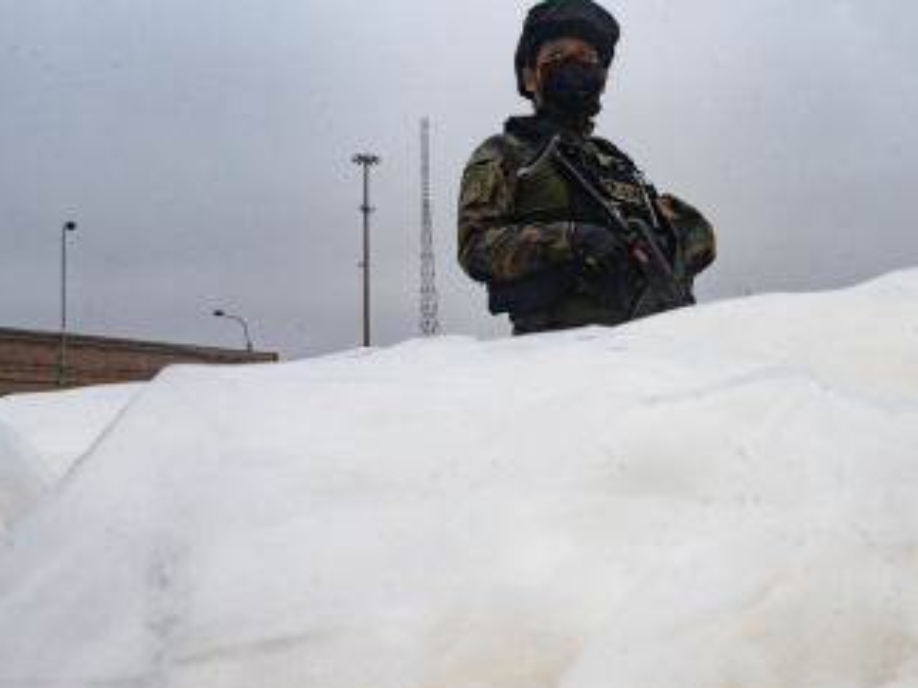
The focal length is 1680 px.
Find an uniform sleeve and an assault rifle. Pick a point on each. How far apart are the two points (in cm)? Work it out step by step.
Uniform sleeve: pixel (498, 223), depth ≈ 423.8 cm
Assault rifle: pixel (626, 231), depth ≈ 434.2 cm
Difference in the image plane ≈ 32.3 cm
Depth difference = 434.2 - 423.8 = 10.4 cm
Straight-line distance = √(difference in the image plane² + depth difference²) = √(32.3² + 10.4²) = 33.9 cm
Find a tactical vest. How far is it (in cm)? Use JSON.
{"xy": [584, 208], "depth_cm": 436.6}
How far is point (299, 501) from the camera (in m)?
2.399
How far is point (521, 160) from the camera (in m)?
4.319
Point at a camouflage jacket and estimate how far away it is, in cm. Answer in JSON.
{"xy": [549, 220], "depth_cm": 433.8}
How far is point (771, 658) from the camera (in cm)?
226.7
